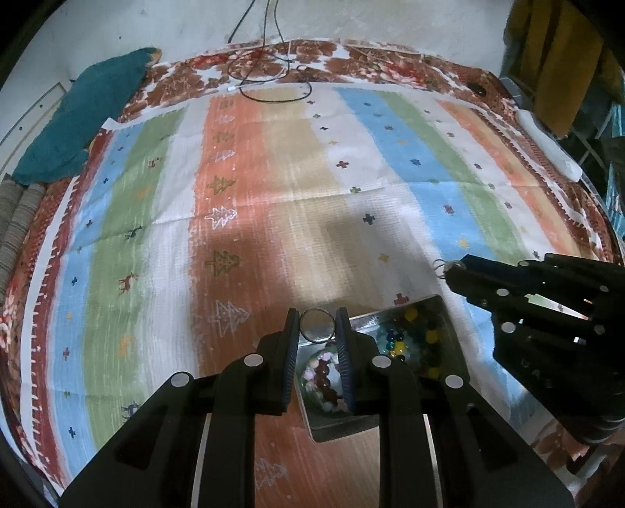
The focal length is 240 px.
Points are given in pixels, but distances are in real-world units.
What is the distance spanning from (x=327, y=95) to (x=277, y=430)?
0.645 metres

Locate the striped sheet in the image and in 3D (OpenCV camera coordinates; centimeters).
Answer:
(274, 176), at (-6.3, -12.1, 33.8)

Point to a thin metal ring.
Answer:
(316,325)

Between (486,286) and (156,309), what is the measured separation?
1.000ft

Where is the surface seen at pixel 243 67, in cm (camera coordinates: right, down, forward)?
(-22.6, -59.4, 54.9)

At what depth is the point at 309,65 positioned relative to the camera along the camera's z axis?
581 millimetres

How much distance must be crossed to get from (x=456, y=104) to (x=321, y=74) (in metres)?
0.466

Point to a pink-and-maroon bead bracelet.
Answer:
(322, 379)

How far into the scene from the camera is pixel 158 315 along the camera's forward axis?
0.222m

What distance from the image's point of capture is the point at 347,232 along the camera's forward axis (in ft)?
0.981

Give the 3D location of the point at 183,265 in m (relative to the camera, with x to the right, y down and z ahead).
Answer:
(-0.158, 0.009, 0.255)

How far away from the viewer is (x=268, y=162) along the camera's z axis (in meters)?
0.353

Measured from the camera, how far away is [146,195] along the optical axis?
1.007ft

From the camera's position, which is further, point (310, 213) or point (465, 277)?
point (310, 213)

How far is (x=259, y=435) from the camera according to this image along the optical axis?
0.175 metres

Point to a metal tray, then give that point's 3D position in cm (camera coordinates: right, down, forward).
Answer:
(391, 317), at (7.0, 5.6, 21.4)

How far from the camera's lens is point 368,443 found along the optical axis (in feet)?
0.579

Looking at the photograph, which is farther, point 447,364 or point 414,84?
point 414,84

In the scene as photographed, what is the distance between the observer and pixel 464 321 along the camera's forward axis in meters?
0.244

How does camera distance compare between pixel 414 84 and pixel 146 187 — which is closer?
pixel 146 187

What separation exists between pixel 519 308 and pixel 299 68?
0.790 metres

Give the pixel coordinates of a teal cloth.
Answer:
(82, 117)
